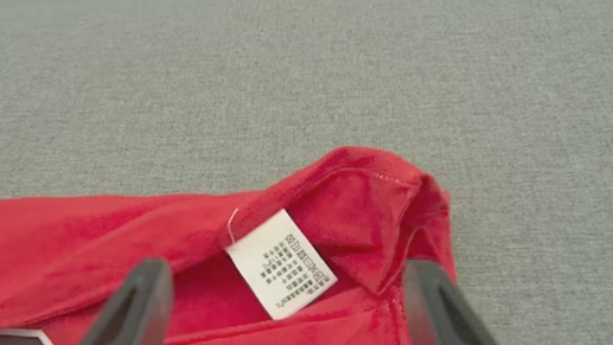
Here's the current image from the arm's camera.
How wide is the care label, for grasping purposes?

2.6 centimeters

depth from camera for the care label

19.7 centimeters

